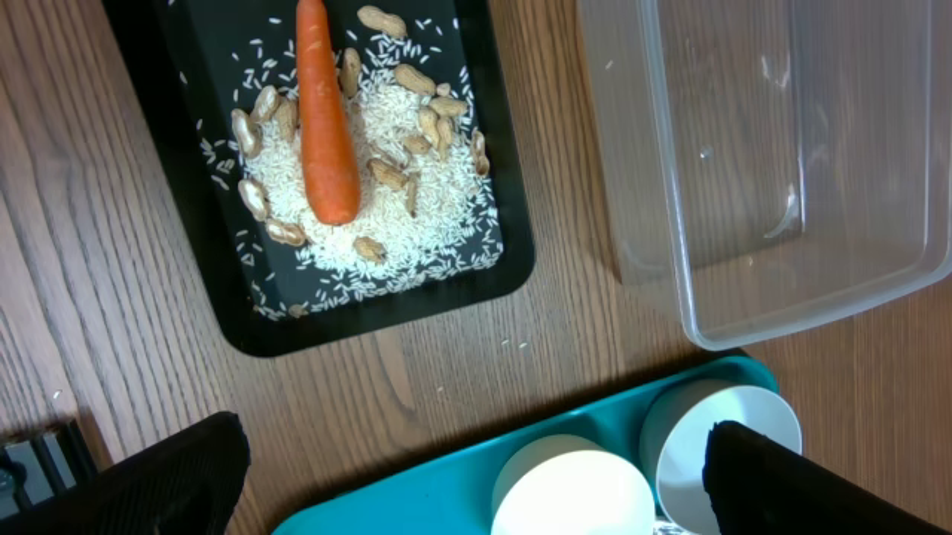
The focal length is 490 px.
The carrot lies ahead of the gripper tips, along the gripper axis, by 19.5 centimetres.
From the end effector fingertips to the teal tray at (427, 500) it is 29.4 centimetres.
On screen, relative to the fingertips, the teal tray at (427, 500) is lower.
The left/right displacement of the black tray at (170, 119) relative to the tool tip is 16.6 centimetres to the left.
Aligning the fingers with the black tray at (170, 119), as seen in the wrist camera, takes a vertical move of 3.0 centimetres up.
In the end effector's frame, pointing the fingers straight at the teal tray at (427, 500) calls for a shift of 3.7 centimetres to the left and 23.6 centimetres down.
